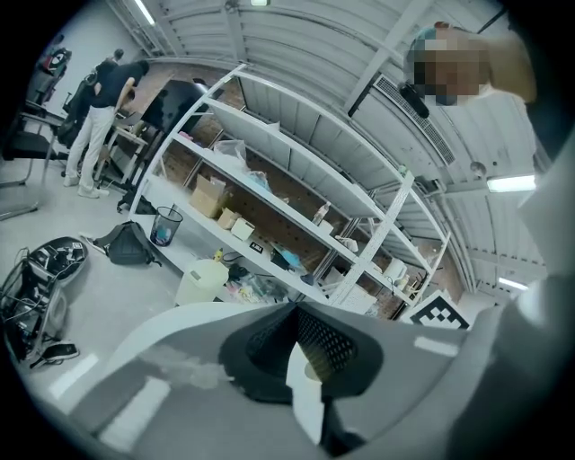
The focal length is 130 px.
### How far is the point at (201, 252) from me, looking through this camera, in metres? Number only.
1.156

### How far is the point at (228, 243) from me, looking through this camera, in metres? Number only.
0.879

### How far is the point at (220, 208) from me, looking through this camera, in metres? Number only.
0.975

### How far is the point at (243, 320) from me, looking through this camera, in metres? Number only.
0.075

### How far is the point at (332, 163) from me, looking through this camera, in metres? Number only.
1.410

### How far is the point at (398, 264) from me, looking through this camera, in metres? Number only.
1.095

